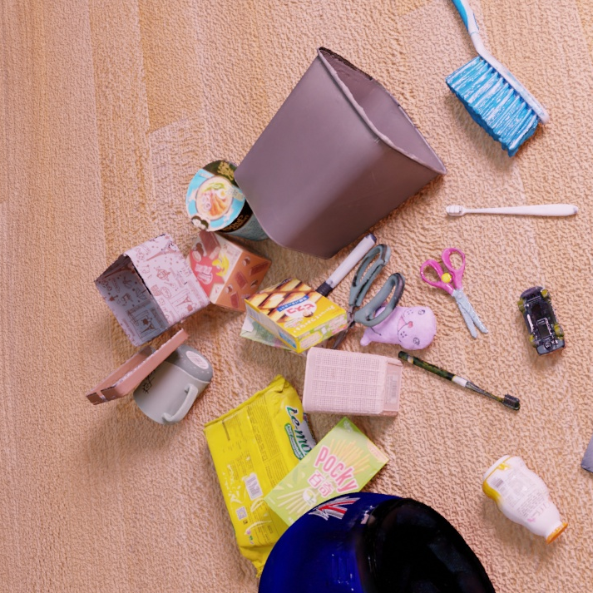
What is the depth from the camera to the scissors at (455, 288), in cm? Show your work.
Edge pixels: (447, 248), (475, 338)
True size across the view: about 12.7 cm
Apparent size = sqrt((475 - 447)^2 + (338 - 248)^2) = 94 px
Focal length: about 760 px
Distance = focal length * true size / apparent size = 760 * 12.7 / 94 = 102.7 cm
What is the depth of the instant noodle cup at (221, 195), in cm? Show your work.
Edge pixels: (217, 159), (254, 240)
True size across the view: about 13.6 cm
Apparent size = sqrt((254 - 217)^2 + (240 - 159)^2) = 89 px
Distance = focal length * true size / apparent size = 760 * 13.6 / 89 = 116.1 cm
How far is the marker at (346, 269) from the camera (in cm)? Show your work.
Edge pixels: (374, 236), (320, 294)
True size across the view: about 11.6 cm
Apparent size = sqrt((374 - 320)^2 + (294 - 236)^2) = 79 px
Distance = focal length * true size / apparent size = 760 * 11.6 / 79 = 111.6 cm
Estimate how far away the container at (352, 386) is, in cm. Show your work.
Edge pixels: (304, 380), (401, 380)
True size across the view: about 13.2 cm
Apparent size = 401 - 304 = 97 px
Distance = focal length * true size / apparent size = 760 * 13.2 / 97 = 103.4 cm
